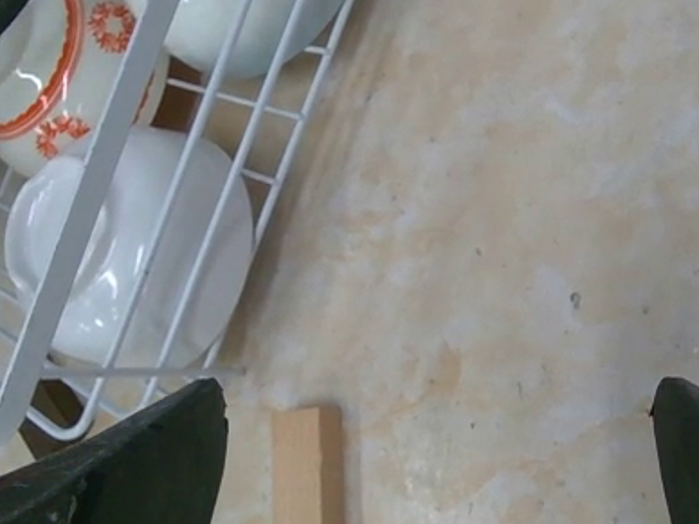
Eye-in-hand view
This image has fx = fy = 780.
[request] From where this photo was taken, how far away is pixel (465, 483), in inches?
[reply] 10.9 inches
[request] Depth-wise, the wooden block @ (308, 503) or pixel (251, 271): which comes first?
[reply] the wooden block @ (308, 503)
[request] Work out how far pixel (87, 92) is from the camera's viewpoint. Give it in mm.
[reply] 369 millimeters
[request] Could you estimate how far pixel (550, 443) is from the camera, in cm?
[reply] 26.2 centimeters
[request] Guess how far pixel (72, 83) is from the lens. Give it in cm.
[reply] 36.7 centimeters
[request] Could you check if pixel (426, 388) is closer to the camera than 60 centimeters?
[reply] yes
